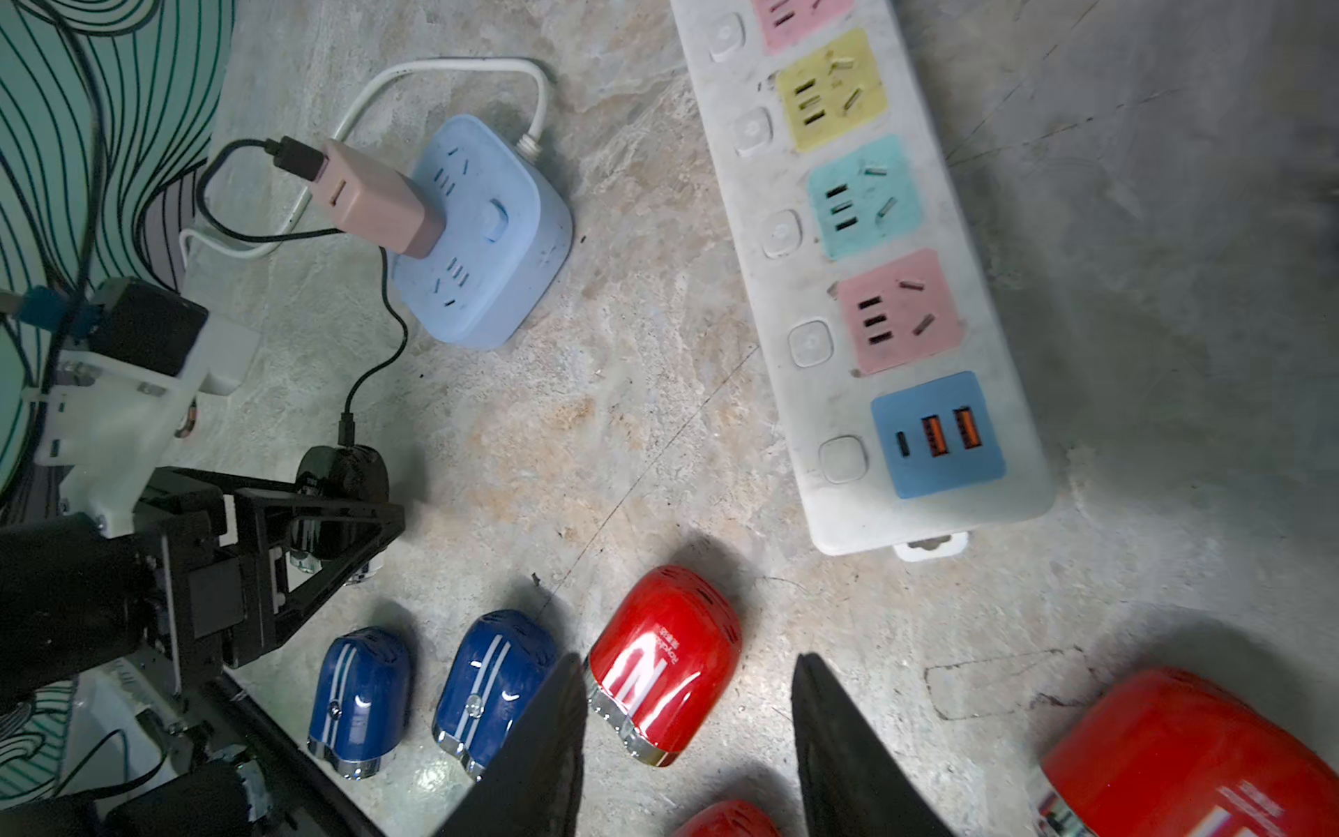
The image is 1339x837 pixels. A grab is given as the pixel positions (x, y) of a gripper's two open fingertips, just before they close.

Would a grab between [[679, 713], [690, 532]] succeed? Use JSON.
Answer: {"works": false, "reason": "finger_hits_object"}

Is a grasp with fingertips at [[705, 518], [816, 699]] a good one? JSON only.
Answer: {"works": false, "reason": "misses"}

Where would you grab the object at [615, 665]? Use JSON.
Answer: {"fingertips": [[610, 586], [741, 716]]}

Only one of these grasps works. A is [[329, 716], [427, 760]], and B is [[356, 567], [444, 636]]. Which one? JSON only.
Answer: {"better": "A", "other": "misses"}

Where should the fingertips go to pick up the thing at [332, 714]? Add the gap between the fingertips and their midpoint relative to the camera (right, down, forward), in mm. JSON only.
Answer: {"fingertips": [[386, 770], [395, 621]], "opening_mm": 82, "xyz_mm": [-175, 159, 284]}

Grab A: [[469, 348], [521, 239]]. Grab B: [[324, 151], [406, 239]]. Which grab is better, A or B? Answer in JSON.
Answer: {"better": "B", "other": "finger_hits_object"}

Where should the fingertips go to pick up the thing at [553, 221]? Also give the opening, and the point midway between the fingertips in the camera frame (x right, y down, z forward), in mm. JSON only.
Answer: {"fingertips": [[352, 246], [396, 158]], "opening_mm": 45, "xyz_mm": [-147, -94, 226]}

